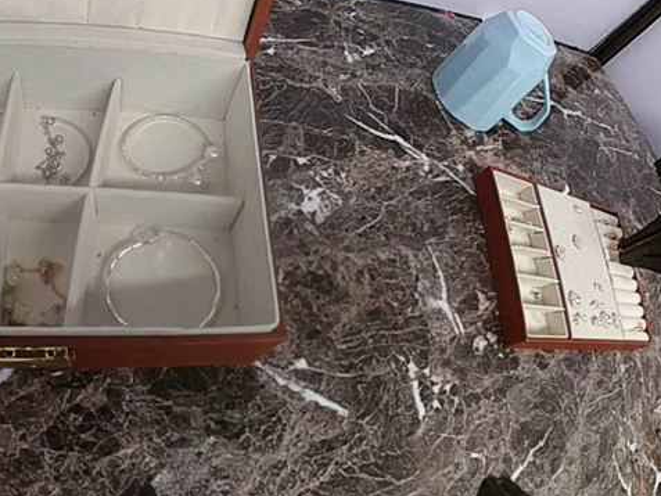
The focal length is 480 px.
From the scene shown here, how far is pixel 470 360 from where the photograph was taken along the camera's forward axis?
328 mm

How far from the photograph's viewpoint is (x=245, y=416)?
247mm

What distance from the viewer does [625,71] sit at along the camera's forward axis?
77.5cm

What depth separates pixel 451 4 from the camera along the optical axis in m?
0.566

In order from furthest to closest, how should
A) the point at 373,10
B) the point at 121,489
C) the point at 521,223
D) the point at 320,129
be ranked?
the point at 373,10, the point at 521,223, the point at 320,129, the point at 121,489

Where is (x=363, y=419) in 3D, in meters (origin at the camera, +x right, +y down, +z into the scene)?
(0.021, 0.103, 0.275)

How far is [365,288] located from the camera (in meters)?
0.315

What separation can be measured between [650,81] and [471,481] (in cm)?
83.5

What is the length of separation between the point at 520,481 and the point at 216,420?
0.744ft

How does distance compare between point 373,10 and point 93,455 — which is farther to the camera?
point 373,10

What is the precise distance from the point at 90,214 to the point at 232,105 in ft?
0.390

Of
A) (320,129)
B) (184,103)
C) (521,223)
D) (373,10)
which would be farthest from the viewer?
(373,10)

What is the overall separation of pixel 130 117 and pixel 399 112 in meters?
0.231

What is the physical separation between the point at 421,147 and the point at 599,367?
265mm

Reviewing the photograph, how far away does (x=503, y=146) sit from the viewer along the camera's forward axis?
1.509ft

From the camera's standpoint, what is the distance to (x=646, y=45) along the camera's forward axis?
72.4 cm

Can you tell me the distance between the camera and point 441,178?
39.5 centimetres

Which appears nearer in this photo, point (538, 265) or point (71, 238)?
point (71, 238)

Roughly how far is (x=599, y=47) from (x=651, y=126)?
18.7 centimetres

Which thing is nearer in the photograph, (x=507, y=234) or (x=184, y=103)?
(x=184, y=103)

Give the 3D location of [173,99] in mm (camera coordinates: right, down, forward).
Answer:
(-100, -96, 285)

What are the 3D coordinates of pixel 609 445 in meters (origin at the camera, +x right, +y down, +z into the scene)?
(0.258, 0.178, 0.360)

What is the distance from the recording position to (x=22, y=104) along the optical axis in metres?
0.246
